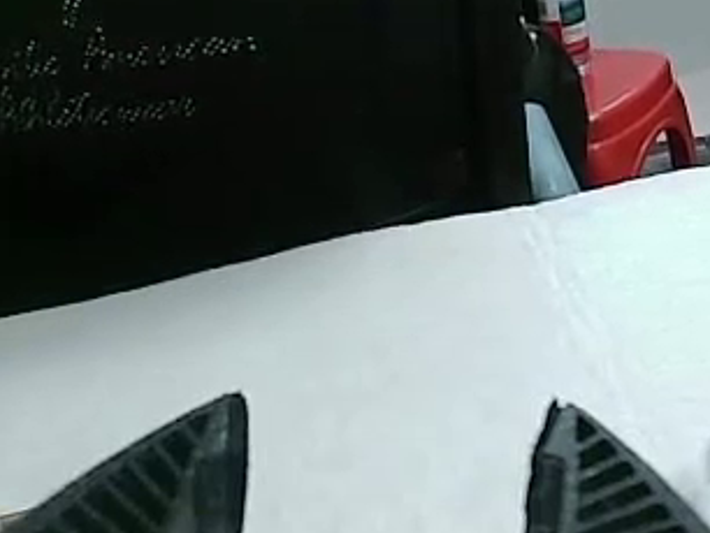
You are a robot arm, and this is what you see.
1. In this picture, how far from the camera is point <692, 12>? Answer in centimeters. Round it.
Approx. 248cm
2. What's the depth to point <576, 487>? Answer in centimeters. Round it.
Approx. 12cm
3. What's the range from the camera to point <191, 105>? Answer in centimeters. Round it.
Approx. 59cm
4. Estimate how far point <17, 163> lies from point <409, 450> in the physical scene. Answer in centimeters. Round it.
Approx. 35cm
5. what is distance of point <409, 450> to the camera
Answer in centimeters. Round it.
Approx. 35cm
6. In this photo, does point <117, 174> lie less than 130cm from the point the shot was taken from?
Yes
